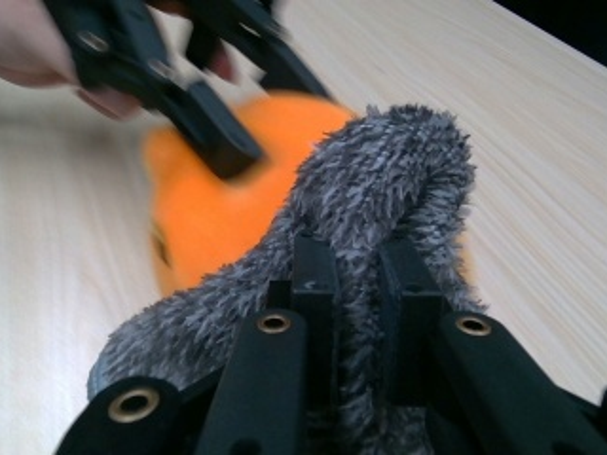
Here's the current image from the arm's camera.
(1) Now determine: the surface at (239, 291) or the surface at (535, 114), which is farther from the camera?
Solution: That would be the surface at (535, 114).
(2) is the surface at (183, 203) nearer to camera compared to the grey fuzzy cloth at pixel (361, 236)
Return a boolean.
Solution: false
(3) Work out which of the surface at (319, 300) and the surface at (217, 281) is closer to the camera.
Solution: Looks like the surface at (319, 300).
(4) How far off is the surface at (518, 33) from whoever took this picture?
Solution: Depth: 0.475 m.
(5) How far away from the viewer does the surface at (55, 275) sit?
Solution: That's 0.210 m.
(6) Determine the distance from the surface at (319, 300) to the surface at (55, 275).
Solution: Best guess: 0.189 m.
